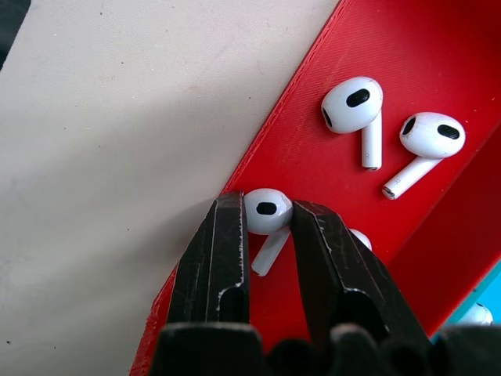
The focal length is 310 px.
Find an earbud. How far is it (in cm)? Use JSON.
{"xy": [434, 136], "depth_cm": 9.6}
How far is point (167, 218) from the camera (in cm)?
11.0
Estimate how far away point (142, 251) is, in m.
0.112
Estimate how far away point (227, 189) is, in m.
0.107
